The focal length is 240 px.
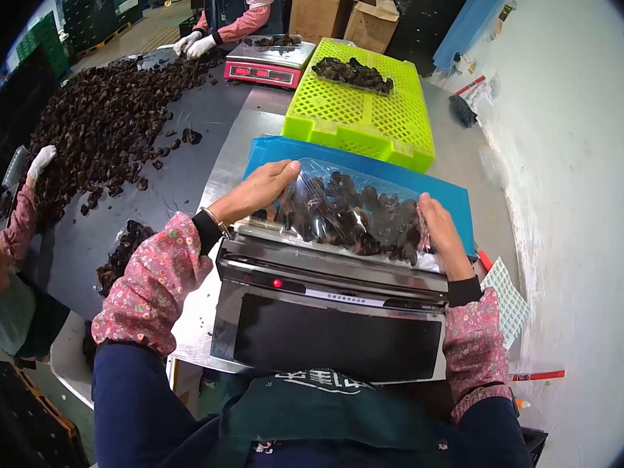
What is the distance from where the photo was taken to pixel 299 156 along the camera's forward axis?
1.494ft

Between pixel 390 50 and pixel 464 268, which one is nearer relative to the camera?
pixel 464 268

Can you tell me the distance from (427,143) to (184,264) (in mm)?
571

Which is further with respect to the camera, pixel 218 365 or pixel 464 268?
pixel 218 365

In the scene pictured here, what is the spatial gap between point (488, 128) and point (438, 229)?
0.967 metres

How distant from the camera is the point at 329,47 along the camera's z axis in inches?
25.00

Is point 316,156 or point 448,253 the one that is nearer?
point 448,253

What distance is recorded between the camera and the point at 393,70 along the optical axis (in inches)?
24.86

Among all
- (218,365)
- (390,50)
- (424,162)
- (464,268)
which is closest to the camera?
(464,268)

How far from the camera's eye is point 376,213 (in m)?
0.369

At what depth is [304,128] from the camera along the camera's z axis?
1.652 feet

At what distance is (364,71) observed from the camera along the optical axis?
1.753 ft

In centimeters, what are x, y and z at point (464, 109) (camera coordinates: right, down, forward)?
(70.9, -59.2, 84.7)

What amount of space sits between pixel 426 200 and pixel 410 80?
0.550 m

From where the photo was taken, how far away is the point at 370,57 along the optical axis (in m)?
0.641

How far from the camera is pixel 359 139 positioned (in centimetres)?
52.0

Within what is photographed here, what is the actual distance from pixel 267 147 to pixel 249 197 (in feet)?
0.630

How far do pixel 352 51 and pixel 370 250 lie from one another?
722mm

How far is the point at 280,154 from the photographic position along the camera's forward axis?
449 millimetres

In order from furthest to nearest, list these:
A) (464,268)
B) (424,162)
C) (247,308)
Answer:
1. (424,162)
2. (247,308)
3. (464,268)

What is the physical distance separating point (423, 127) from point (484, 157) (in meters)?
0.465

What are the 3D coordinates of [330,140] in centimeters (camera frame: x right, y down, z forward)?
(4.0, -20.6, 50.0)

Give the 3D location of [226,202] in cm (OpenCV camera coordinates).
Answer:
(-11.0, -4.1, 29.5)
